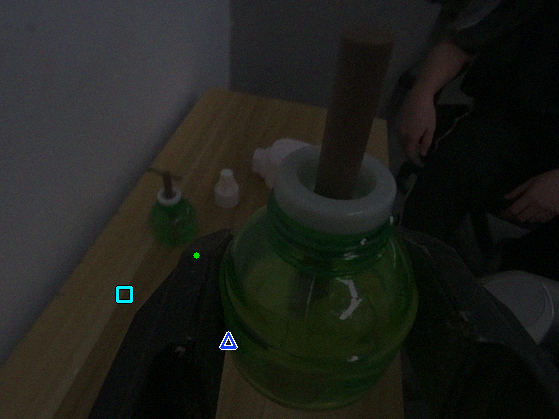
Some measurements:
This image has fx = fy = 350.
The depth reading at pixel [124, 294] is 0.276 meters.
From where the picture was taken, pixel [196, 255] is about 0.074 meters away.
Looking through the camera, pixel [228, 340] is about 0.079 meters away.
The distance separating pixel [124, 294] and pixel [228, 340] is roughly 0.231 meters.
